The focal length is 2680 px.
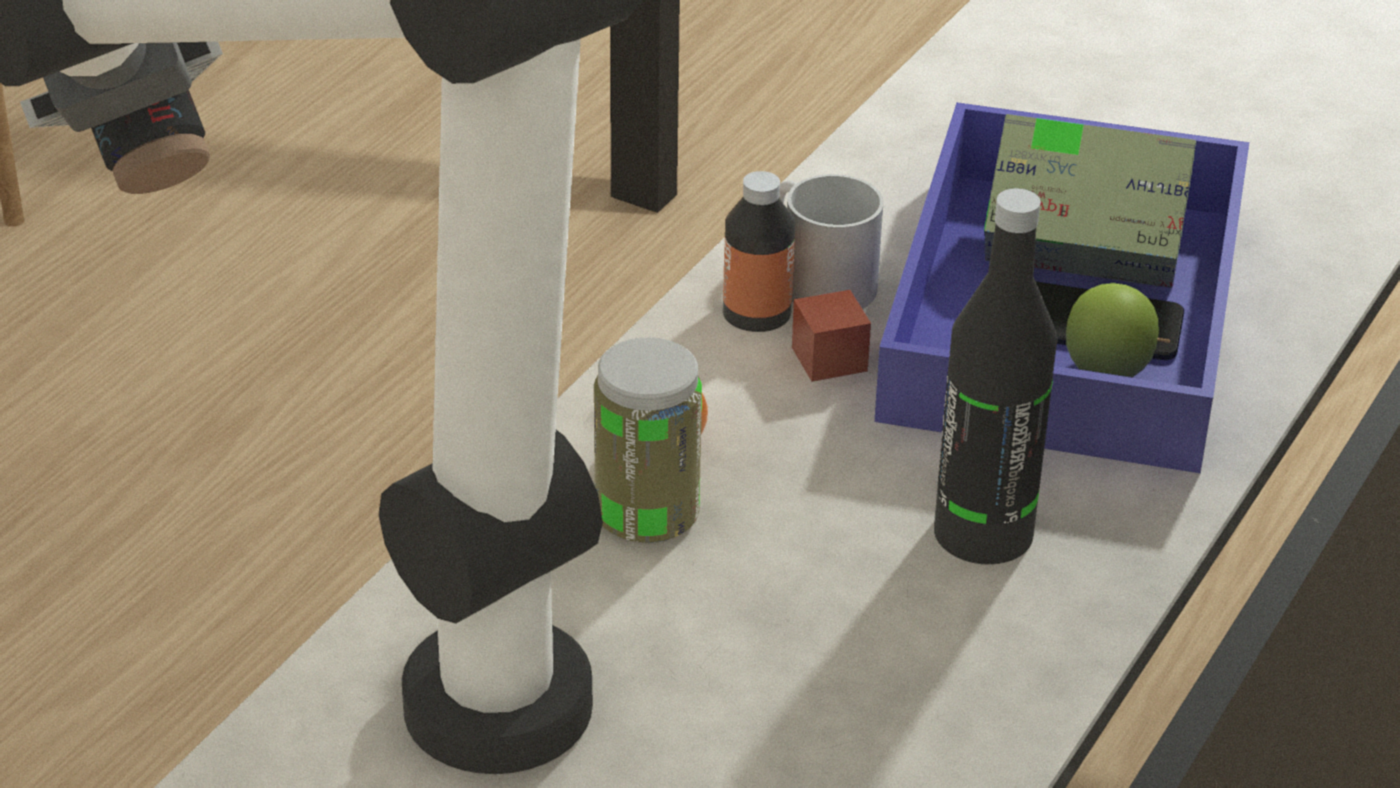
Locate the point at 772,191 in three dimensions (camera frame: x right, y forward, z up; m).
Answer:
(0.059, 2.175, 0.164)

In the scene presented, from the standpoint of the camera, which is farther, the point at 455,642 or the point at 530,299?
the point at 455,642

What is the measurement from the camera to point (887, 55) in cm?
420.6

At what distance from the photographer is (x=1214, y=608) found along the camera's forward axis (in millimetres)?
3188

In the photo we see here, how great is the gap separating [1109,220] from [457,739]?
2.546 feet

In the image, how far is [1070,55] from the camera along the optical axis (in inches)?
102.82

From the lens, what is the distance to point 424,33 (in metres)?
1.482

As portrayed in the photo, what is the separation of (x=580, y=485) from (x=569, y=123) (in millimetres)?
305

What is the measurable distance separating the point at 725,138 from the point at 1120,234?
1797 mm

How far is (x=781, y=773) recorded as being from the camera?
1834 millimetres

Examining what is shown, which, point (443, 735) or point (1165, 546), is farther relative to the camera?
point (1165, 546)

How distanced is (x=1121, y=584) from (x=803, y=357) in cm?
35.0

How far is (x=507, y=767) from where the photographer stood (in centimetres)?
182.1

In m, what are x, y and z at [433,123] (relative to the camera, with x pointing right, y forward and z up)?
(-0.400, 4.024, 0.406)

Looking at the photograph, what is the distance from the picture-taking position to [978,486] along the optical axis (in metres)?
1.967

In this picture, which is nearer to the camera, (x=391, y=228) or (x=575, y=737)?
(x=575, y=737)

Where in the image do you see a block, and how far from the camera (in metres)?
[831,335], 2.164 metres

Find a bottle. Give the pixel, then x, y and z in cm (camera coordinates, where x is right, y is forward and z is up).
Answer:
(997, 400), at (21.3, 191.6, -0.5)

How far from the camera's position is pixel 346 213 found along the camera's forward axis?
382.8 centimetres
